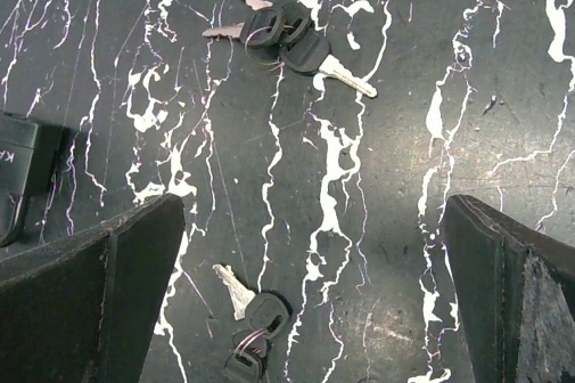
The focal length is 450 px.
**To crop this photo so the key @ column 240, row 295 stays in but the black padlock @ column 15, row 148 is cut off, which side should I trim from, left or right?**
left

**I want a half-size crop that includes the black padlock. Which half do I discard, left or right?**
right

